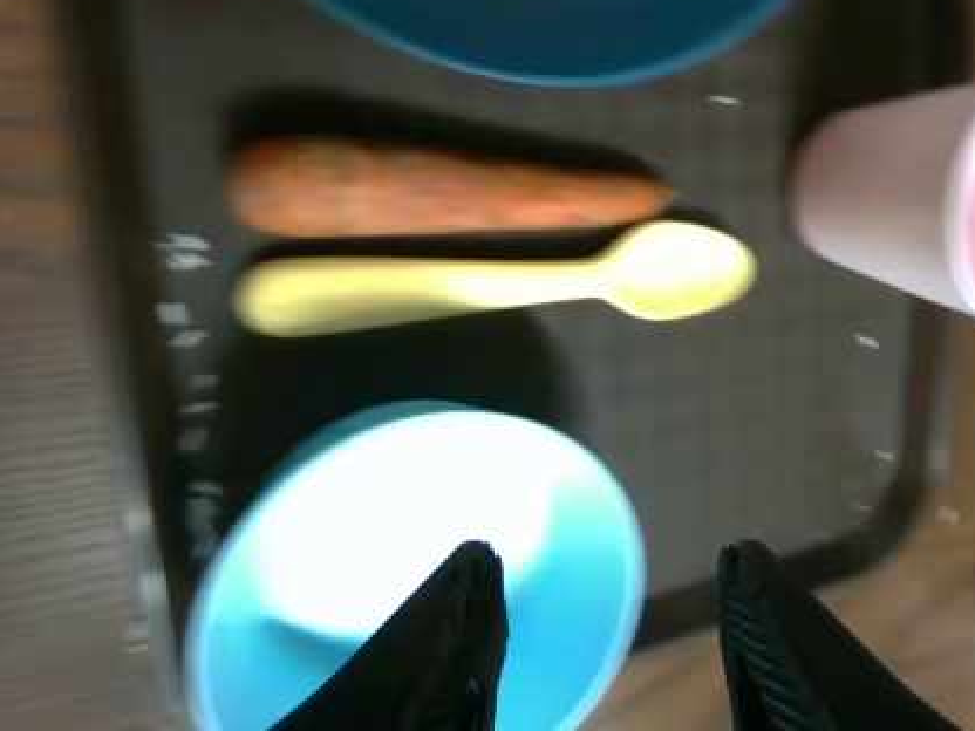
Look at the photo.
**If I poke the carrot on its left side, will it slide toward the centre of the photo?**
yes

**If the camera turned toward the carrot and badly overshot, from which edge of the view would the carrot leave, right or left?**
right

